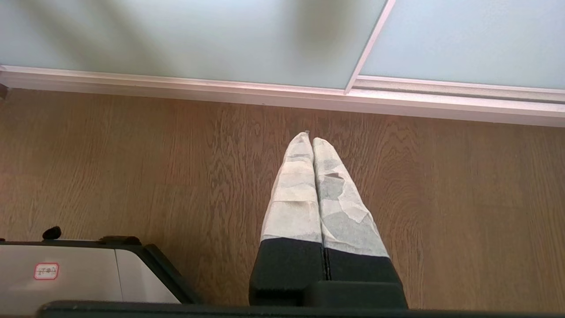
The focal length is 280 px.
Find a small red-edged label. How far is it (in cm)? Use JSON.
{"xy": [46, 270], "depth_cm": 41.2}
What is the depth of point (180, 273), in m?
0.640
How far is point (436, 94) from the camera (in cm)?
66.5
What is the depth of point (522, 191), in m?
0.747
